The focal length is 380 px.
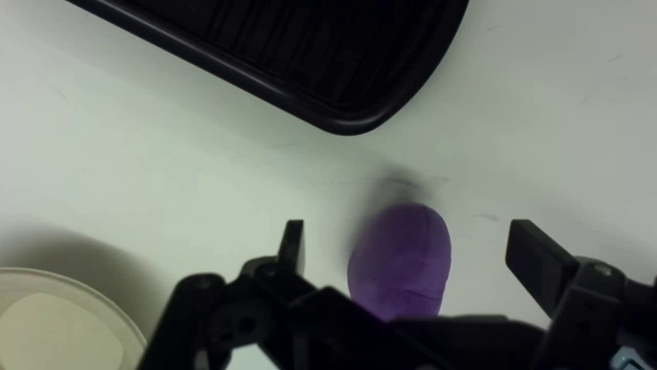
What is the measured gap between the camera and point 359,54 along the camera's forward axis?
0.790 feet

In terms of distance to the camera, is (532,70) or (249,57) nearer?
(249,57)

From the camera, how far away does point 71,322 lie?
0.896ft

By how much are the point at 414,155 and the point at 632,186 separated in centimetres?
17.4

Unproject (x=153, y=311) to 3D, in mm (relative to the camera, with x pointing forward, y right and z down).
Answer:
(278, -130, 92)

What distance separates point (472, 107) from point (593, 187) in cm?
11.7

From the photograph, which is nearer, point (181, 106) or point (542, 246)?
point (542, 246)

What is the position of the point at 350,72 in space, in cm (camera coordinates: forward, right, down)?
(24.3, 1.3, -7.4)

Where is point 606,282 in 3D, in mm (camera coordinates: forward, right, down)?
(108, 79, 27)

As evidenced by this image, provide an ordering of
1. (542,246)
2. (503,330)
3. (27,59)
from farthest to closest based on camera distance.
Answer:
(27,59)
(542,246)
(503,330)

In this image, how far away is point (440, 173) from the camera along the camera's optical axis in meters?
0.272

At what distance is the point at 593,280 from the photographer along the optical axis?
0.357 ft

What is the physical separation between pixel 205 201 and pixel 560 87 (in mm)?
260

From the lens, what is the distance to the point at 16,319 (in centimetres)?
27.0

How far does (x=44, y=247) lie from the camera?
0.258 meters

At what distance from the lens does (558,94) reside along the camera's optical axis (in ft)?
0.868

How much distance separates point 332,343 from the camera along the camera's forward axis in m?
0.083

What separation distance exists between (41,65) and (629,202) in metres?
0.421

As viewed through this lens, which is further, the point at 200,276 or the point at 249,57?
the point at 249,57

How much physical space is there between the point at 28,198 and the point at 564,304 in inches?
11.88

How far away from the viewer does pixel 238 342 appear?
116 mm

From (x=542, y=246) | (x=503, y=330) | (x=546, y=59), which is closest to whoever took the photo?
(x=503, y=330)

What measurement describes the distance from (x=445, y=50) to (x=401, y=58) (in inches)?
1.03
